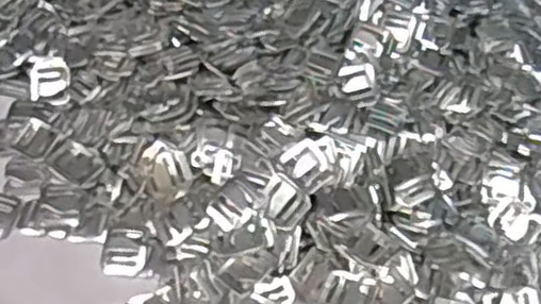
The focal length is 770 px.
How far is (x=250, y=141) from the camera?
54.3 centimetres

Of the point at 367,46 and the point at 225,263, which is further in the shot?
the point at 367,46

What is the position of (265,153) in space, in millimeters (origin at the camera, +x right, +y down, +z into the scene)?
(-3, 1, 536)

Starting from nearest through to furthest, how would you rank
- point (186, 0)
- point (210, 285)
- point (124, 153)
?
point (210, 285) < point (124, 153) < point (186, 0)

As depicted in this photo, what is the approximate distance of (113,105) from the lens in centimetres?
57.1

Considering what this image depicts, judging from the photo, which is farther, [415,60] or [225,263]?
[415,60]

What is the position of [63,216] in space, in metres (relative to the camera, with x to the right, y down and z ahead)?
(-0.142, 0.044, 0.533)

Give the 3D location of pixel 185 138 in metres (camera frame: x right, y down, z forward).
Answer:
(-0.060, -0.009, 0.547)

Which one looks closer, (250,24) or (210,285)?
(210,285)

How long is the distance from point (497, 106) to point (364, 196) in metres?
0.172

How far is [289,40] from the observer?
59.1cm

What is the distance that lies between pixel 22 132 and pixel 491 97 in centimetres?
36.5

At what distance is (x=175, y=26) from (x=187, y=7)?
1.9 centimetres

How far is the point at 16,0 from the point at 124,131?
0.178m

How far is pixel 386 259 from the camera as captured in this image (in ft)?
1.629

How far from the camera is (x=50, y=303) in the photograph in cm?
49.5

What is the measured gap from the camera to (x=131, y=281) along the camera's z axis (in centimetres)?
50.5

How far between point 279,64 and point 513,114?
198 millimetres

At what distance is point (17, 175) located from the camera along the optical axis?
0.554 m

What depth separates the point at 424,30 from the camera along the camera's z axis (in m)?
0.625

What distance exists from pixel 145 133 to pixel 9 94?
0.431 feet

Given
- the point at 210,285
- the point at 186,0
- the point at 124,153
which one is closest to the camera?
the point at 210,285

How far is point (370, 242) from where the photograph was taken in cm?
50.1
